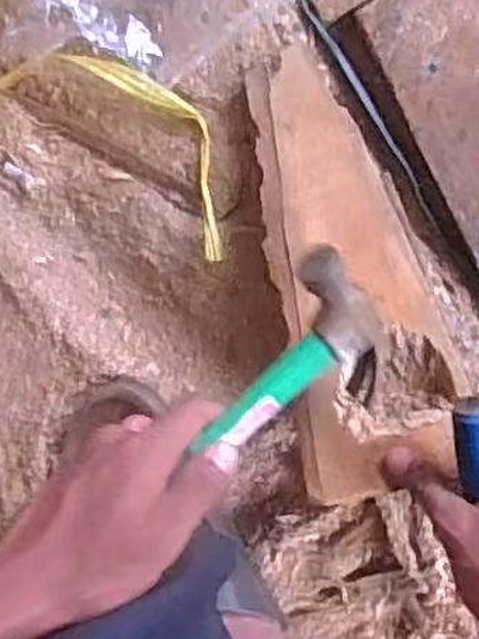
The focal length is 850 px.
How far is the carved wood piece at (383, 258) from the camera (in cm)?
50.8
